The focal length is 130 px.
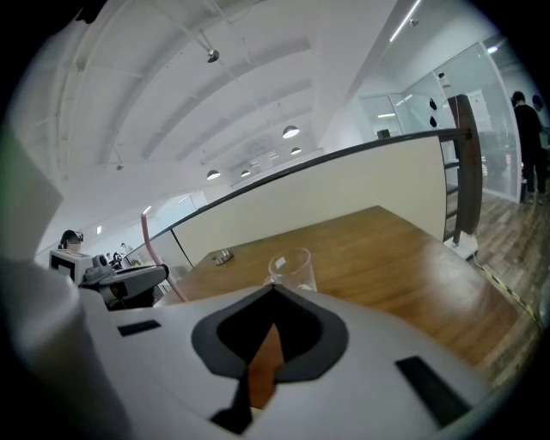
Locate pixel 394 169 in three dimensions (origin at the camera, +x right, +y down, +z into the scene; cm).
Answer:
(53.7, -23.4, 45.1)

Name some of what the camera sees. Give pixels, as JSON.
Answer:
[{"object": "cup", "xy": [292, 268]}]

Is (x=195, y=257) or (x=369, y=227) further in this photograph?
(x=195, y=257)

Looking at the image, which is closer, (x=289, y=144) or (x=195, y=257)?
(x=195, y=257)

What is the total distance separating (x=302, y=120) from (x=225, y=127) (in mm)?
2825

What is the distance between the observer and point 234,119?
313.5 centimetres

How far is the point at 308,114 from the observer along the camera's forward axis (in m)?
3.904

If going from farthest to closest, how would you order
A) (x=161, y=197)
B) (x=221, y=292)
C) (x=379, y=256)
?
1. (x=161, y=197)
2. (x=221, y=292)
3. (x=379, y=256)

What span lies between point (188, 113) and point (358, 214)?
12.931 feet

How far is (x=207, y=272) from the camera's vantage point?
534mm

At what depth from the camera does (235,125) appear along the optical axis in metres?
3.399

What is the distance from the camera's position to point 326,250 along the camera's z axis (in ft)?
1.233

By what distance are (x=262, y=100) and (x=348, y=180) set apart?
3963 mm

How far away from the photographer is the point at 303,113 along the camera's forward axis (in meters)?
3.825

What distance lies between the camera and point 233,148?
4320mm

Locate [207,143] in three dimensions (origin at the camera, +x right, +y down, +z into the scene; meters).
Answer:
(-2.275, -2.512, 3.526)

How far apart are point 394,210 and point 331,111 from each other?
3.769 metres

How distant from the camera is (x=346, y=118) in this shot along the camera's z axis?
242.0 centimetres
